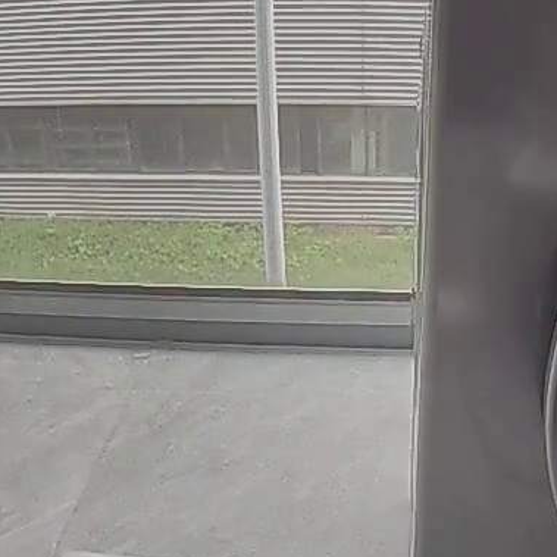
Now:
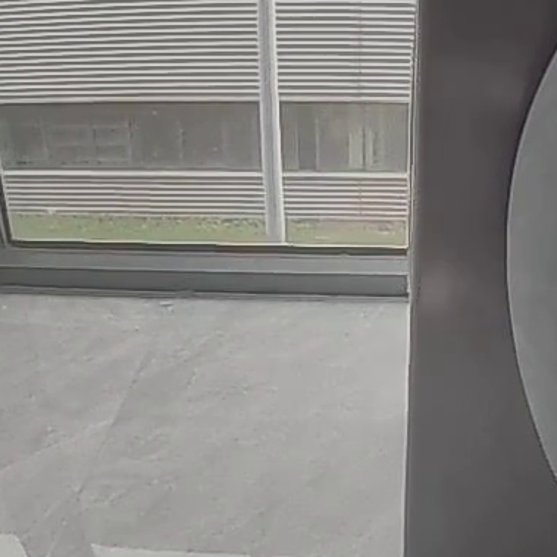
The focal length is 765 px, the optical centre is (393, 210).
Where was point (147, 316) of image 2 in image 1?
[122, 371]
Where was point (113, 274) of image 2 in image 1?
[86, 321]
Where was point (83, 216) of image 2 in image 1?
[53, 256]
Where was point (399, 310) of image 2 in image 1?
[403, 366]
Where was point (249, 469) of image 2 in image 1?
out of view
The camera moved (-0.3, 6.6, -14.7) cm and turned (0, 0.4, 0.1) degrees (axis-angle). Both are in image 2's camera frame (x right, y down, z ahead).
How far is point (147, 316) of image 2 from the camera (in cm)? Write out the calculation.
In image 1: (122, 371)
Lens distortion: too large to triangulate
Depth by eye ≈ 126.5 cm
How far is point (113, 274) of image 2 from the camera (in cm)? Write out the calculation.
In image 1: (86, 321)
Lens distortion: too large to triangulate
Depth by eye ≈ 132.3 cm
